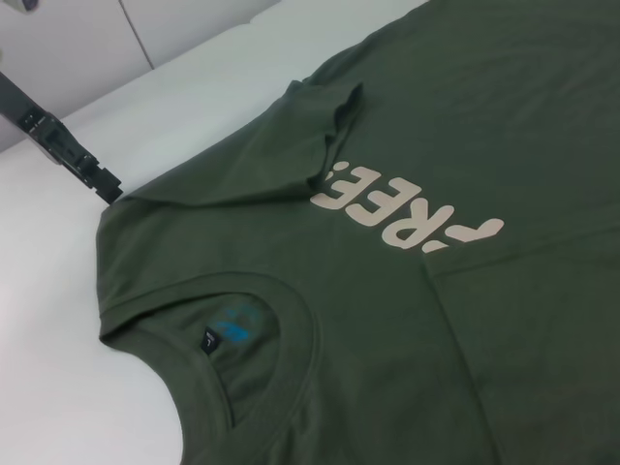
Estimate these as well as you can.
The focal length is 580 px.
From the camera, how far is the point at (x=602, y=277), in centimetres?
About 31.1 centimetres
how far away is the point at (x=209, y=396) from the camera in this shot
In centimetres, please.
About 33.1 centimetres
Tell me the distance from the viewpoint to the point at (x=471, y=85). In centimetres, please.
About 52.2 centimetres
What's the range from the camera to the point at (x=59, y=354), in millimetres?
About 413 millimetres
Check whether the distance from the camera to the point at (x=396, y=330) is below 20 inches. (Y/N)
Y
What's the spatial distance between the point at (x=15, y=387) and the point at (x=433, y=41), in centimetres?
About 50.2 centimetres
